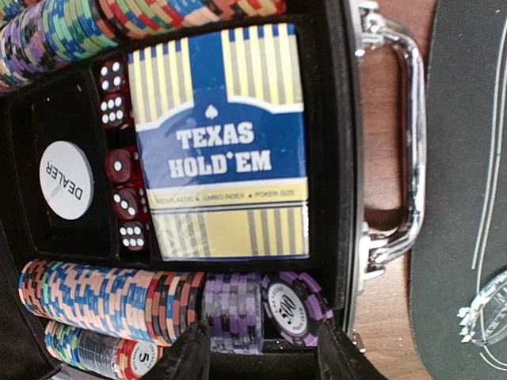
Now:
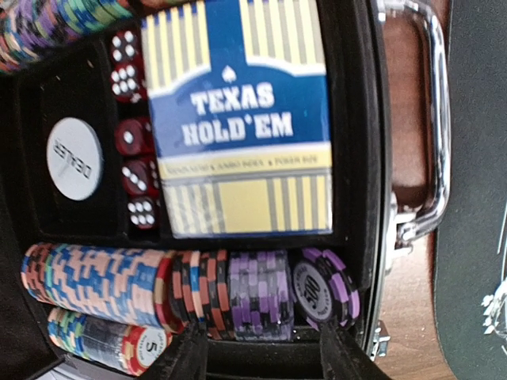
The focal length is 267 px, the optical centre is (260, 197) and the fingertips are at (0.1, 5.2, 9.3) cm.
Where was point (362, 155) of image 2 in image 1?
[335, 193]
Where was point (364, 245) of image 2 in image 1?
[336, 272]
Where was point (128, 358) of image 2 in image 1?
[123, 368]
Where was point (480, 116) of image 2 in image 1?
[457, 142]
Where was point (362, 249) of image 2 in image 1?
[334, 275]
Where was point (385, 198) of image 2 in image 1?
[357, 229]
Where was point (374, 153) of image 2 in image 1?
[346, 191]
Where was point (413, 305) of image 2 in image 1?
[389, 318]
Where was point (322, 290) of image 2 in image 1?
[298, 308]
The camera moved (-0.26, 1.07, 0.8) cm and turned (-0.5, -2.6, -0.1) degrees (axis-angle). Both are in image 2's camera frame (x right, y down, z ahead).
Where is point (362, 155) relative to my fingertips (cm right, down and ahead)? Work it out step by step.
Match in image 1: (335, 193)
Lens distortion: small
With the camera's turn undone = (335, 193) rotated by (0.5, 2.6, 0.1) degrees = (348, 191)
Shift in y = 191 − 155 = 36 px
Pixels from centre = 191 − 197 = -6 px
Depth = (focal length × move down − pixels from centre × move ahead) / shift = (267 × 1.07 − (-6) × 0.8) / 36 = (285.69 − (-4.8)) / 36 = 290.49 / 36 = 8.1 cm
Right of the camera ≈ 3.3 cm
Down from the camera ≈ -1.4 cm
Offset = (right, down, depth) − fingertips = (3.3, -1.4, 8.1) − (0.1, 5.2, 9.3) = (3.2, -6.6, -1.2) cm
Is that point where the fingertips would close? no
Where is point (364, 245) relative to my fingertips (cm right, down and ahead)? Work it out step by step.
Match in image 1: (336, 272)
Lens distortion: too large to triangulate
Depth by eye ≈ 8.4 cm
Right of the camera ≈ 3.5 cm
Down from the camera ≈ 1.6 cm
Offset = (right, down, depth) − fingertips = (3.5, 1.6, 8.4) − (0.1, 5.2, 9.3) = (3.4, -3.6, -0.9) cm
Is that point where the fingertips would close? no
